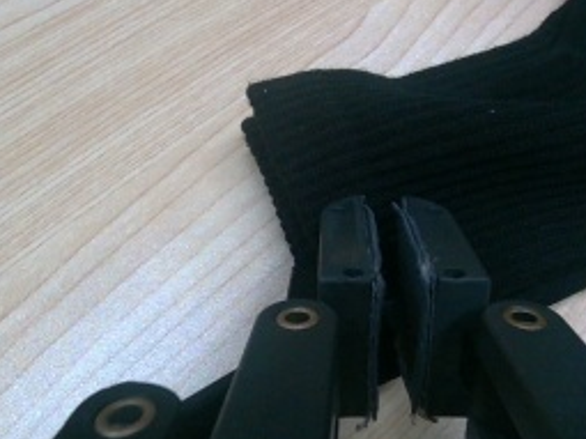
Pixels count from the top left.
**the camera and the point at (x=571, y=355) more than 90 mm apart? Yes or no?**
no

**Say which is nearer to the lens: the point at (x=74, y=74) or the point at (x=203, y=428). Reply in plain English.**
The closer one is the point at (x=203, y=428).

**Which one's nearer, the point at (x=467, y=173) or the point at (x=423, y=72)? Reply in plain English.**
The point at (x=467, y=173) is nearer.

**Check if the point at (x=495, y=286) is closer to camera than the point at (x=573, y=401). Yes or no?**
no

